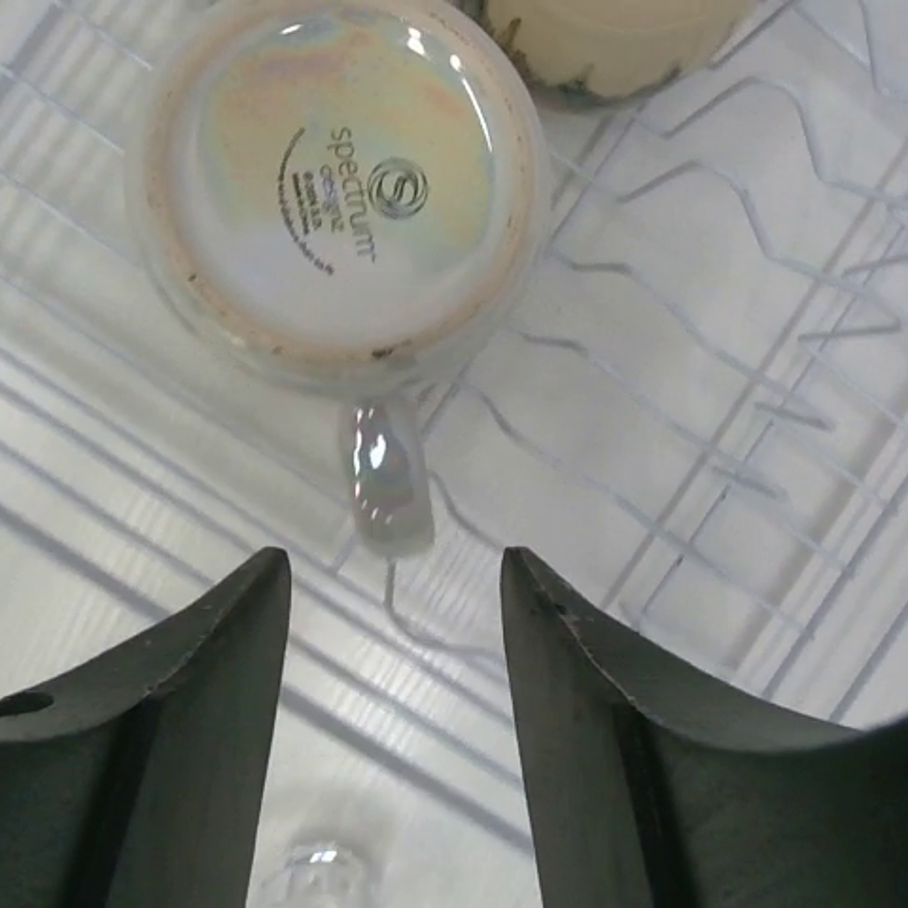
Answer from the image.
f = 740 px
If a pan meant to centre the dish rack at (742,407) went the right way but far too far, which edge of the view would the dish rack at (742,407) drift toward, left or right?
Left.

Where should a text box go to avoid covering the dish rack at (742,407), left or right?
Left.

